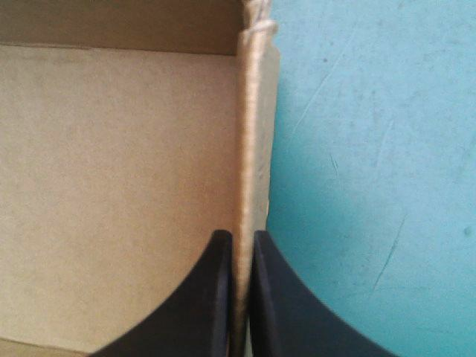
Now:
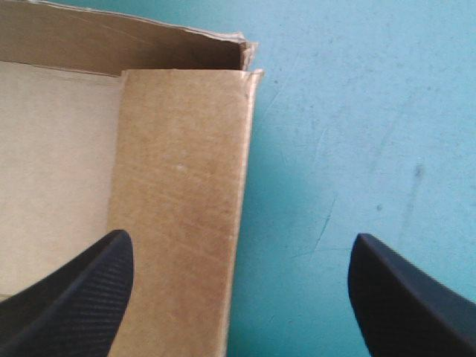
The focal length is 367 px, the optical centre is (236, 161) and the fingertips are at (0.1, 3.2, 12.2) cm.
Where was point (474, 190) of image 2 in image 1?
out of view
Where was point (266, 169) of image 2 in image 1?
[310, 177]
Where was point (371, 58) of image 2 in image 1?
[456, 26]
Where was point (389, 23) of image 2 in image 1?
out of view
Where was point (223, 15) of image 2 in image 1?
out of view
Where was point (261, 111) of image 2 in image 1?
[305, 100]
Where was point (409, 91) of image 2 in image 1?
out of view
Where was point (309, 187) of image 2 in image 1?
[369, 201]
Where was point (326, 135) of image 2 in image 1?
[393, 131]
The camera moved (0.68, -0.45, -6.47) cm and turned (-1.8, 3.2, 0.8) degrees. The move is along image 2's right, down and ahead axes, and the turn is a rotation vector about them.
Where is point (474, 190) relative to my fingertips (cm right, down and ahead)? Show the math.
In image 1: out of view, so can't triangulate
Depth by eye ≈ 25.8 cm
Right of the camera ≈ 16.5 cm
Down from the camera ≈ 2.0 cm
From the fingertips = (right, down, depth) − fingertips = (16.5, 2.0, 25.8) − (0.1, 3.2, 12.2) = (16.4, -1.2, 13.6) cm
Would closing now pinch that exact spot? no
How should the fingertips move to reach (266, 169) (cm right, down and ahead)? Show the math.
In image 1: (310, 177)
Lens distortion: small
With the camera's turn undone = (310, 177) rotated by (1.8, -3.2, -0.8) degrees = (289, 164)
Shift in x = 289 − 266 = 23 px
Pixels from centre = 289 − 236 = 53 px
Depth = (focal length × move right − pixels from centre × move ahead) / shift = (367 × 0.68 − 53 × (-6.47)) / 23 = (249.56 − (-342.91)) / 23 = 592.47 / 23 = 25.8 cm
Right of the camera = (x − centre x) × depth / focal length = (266 − 236) × 25.8 / 367 = 2.1 cm
Down from the camera = (y − centre y) × depth / focal length = (169 − 161) × 25.8 / 367 = 0.6 cm
From the fingertips = (right, down, depth) − fingertips = (2.1, 0.6, 25.8) − (0.1, 3.2, 12.2) = (2.0, -2.6, 13.6) cm
Would closing now pinch that exact spot? no
